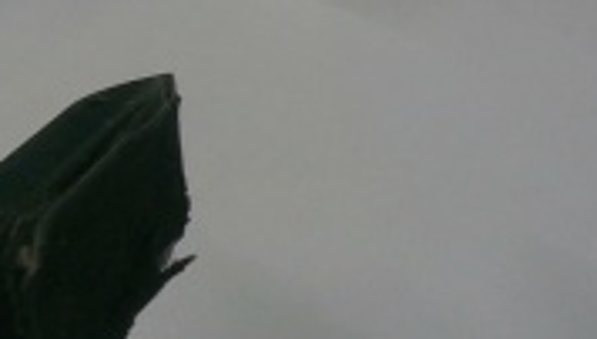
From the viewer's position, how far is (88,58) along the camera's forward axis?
0.291 meters

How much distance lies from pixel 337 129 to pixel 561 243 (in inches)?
3.27

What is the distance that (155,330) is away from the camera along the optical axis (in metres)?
0.197

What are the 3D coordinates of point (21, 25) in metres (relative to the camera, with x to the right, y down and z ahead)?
(-0.113, -0.061, 0.315)

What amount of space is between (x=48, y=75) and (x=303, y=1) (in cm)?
10.2

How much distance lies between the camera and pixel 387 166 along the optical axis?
8.94 inches

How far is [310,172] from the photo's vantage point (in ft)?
0.756

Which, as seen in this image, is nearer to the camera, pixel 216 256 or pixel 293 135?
pixel 216 256

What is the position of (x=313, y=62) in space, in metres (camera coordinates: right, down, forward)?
(0.006, -0.040, 0.272)

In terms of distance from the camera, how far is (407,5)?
0.293m

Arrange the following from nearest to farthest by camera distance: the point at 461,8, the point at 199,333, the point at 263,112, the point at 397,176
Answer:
1. the point at 199,333
2. the point at 397,176
3. the point at 263,112
4. the point at 461,8

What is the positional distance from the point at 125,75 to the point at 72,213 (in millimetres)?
217

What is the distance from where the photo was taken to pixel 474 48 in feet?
0.870

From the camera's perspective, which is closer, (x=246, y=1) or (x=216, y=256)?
(x=216, y=256)

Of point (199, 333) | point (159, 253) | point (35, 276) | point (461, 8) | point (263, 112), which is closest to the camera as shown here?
point (35, 276)

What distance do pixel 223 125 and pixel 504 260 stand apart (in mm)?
106

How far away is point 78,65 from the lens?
0.290 meters

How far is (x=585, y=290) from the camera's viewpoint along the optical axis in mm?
184

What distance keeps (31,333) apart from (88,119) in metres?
0.024

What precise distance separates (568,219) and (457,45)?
9.2 centimetres

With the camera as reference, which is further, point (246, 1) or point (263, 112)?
point (246, 1)

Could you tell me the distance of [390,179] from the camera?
0.223 metres

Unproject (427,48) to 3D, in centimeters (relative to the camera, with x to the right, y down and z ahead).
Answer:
(4.9, -4.6, 26.9)
